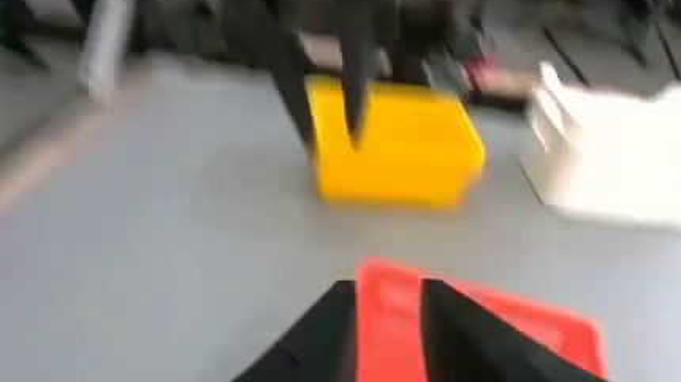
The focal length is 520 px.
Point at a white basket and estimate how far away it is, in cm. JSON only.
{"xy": [634, 160], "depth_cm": 47.9}
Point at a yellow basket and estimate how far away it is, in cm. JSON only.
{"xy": [415, 160], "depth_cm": 44.6}
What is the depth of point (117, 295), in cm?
33.7
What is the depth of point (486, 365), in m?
0.072
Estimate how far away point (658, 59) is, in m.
3.514
